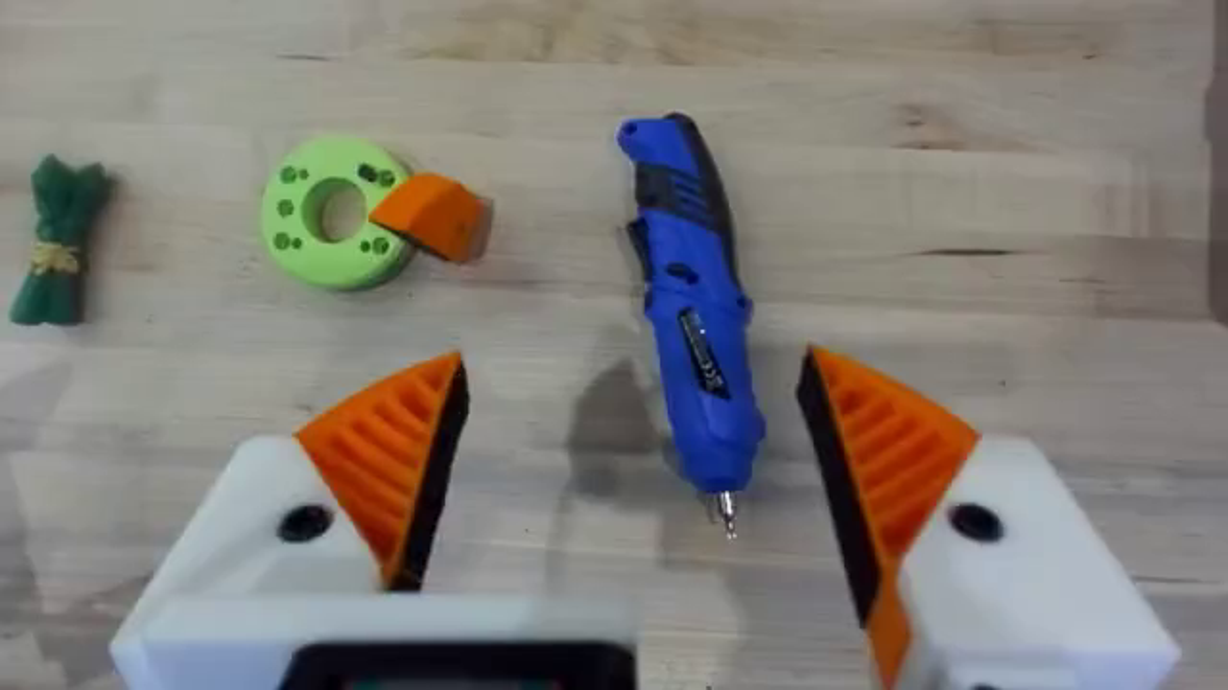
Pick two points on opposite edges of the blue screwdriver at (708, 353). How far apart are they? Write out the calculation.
True span: about 19.7 cm
Edge pixels: (656, 120), (738, 488)
Span in the image = sqrt((738 - 656)^2 + (488 - 120)^2) = 377 px
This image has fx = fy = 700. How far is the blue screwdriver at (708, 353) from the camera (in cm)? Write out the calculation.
Distance from the camera = focal length * true span / span in the image = 700 * 19.7 / 377 = 36.6 cm
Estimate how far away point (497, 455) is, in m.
0.40
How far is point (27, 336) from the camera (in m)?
0.42
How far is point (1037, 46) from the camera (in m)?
0.40
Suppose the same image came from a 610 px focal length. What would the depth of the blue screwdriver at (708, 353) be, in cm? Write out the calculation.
Distance from the camera = focal length * true span / span in the image = 610 * 19.7 / 377 = 31.9 cm
